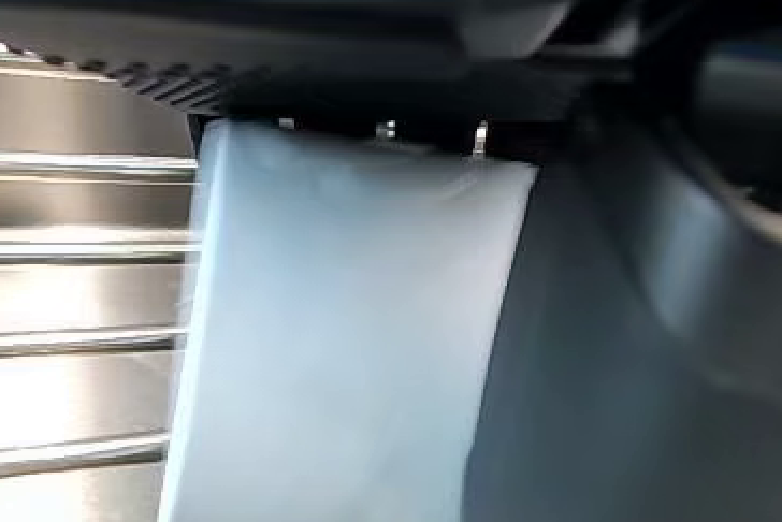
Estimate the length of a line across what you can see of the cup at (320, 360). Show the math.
True span ≈ 3.6 cm
Endpoints: (181, 339), (483, 386)
Apparent span = √((483 - 181)² + (386 - 339)²) = 306 px
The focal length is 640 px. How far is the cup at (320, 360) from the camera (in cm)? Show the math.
Distance = focal length · true span / apparent span = 640 · 3.6 / 306 = 7.5 cm
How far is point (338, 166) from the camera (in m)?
0.075
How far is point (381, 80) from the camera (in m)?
0.061
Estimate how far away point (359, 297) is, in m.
0.073
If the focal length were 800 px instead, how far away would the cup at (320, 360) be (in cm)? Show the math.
Distance = focal length · true span / apparent span = 800 · 3.6 / 306 = 9.4 cm
